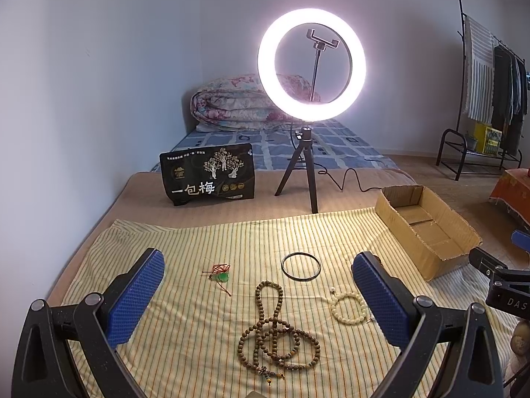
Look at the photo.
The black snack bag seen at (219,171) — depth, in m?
Its depth is about 0.557 m.

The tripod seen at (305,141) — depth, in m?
Its depth is about 0.516 m.

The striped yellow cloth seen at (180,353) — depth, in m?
Its depth is about 0.238 m.

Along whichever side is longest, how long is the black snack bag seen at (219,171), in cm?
23.2 cm end to end.

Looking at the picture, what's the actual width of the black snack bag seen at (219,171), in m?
0.119 m or so.

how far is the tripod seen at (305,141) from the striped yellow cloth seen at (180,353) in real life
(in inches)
roughly 19.2 in

